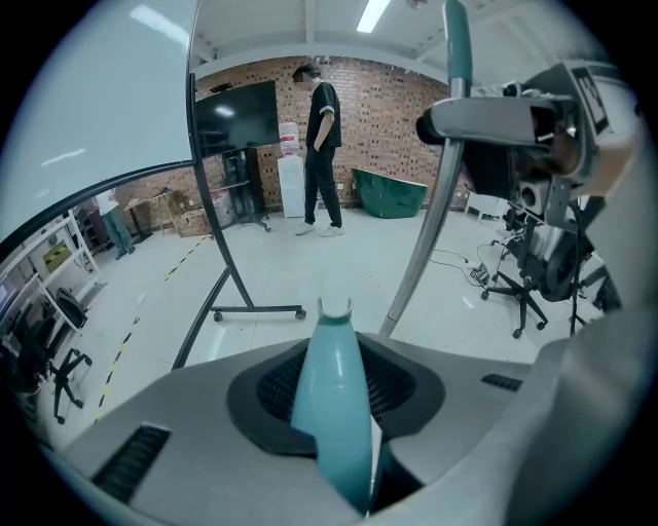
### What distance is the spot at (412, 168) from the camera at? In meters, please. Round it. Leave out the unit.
2.2

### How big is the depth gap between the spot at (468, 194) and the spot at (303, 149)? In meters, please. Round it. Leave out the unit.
0.6

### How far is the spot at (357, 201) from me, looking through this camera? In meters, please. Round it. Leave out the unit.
2.5

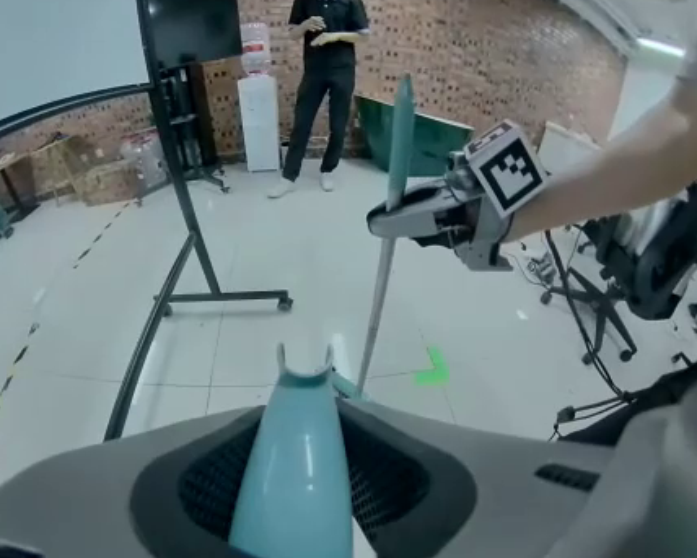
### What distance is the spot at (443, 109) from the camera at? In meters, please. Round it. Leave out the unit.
2.3

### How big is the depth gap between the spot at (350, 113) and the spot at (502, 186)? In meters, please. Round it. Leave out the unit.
2.0

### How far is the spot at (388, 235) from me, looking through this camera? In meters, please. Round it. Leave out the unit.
0.3

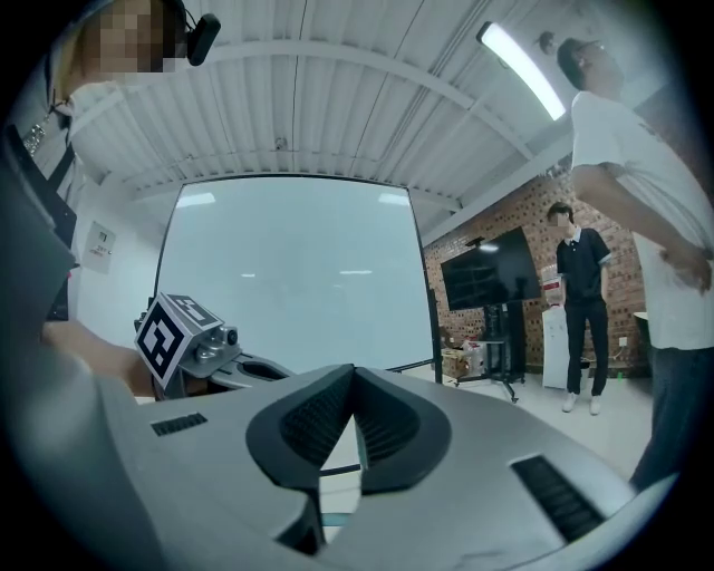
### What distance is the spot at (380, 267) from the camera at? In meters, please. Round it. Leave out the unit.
0.7

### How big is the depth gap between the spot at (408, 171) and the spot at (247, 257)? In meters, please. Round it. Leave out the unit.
1.4

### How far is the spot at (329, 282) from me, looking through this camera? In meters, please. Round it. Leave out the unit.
0.6

